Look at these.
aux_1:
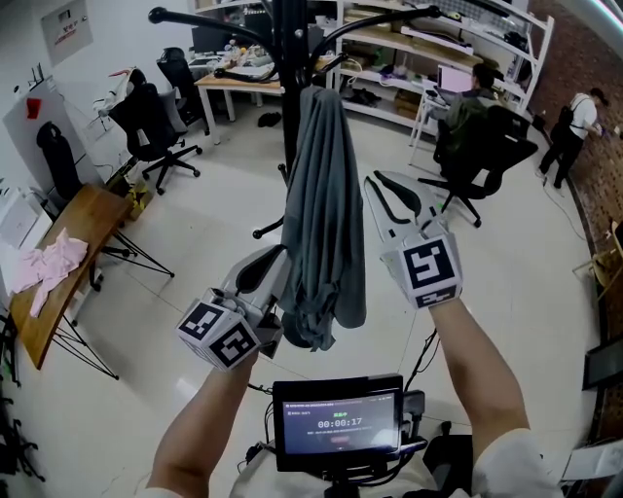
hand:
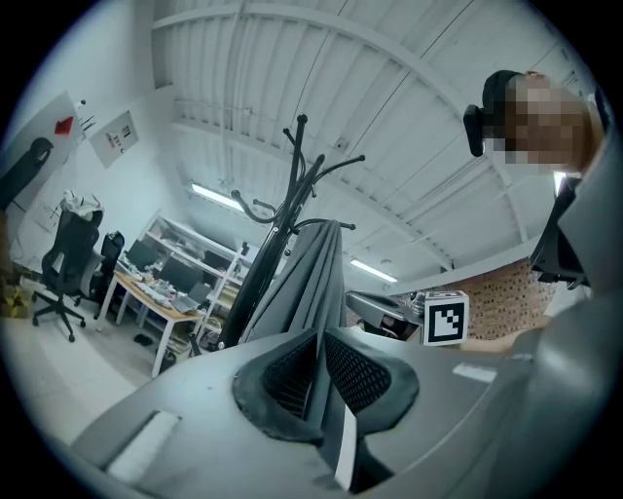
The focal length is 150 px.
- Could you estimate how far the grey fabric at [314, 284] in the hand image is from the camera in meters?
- 0.20 m.
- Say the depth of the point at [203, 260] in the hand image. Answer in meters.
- 3.65 m.
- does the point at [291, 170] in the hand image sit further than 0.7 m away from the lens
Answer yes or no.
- No.
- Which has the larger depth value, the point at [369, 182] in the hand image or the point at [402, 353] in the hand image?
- The point at [369, 182] in the hand image.
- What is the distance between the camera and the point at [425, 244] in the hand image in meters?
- 2.10 m.
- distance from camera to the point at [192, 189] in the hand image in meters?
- 2.56 m.
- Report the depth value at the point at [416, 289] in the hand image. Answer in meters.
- 2.89 m.
